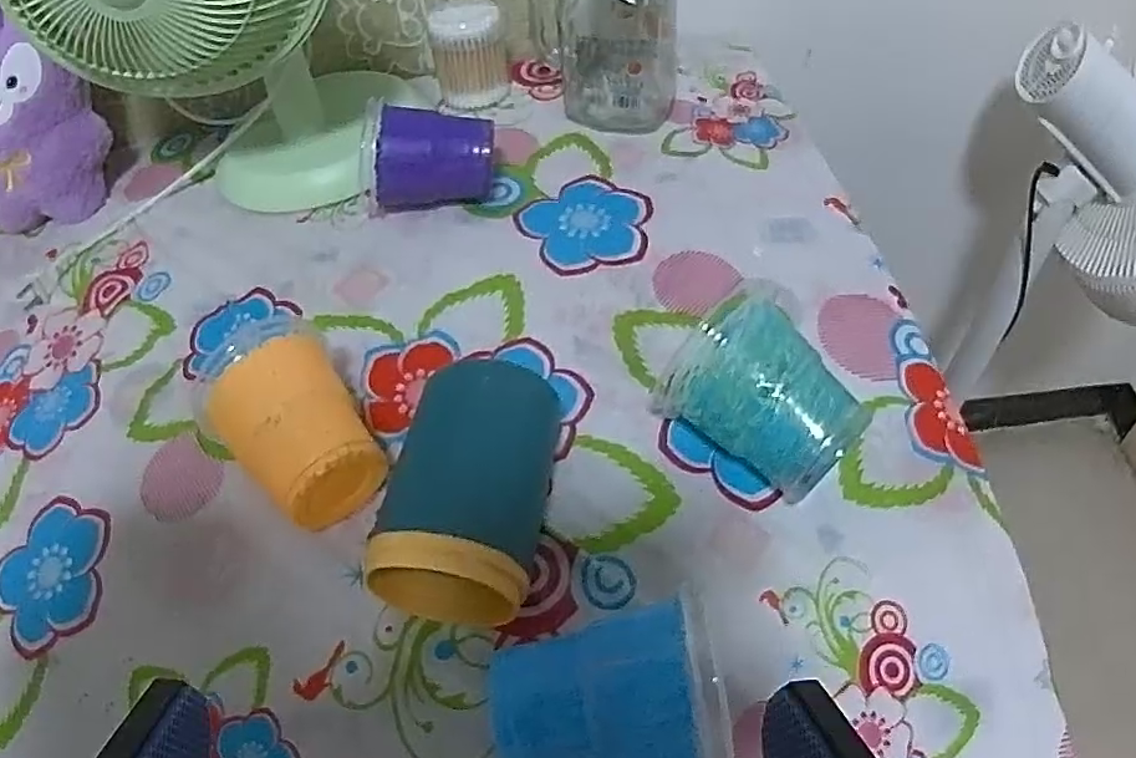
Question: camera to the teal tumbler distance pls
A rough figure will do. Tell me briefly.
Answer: 12 inches, roughly.

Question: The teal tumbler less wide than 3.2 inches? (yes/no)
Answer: Yes.

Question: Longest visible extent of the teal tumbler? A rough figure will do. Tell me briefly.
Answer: That's around 5 inches.

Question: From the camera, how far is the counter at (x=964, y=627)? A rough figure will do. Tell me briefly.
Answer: 11 inches.

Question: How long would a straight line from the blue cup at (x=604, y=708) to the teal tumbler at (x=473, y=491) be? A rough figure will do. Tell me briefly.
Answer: approx 4 inches

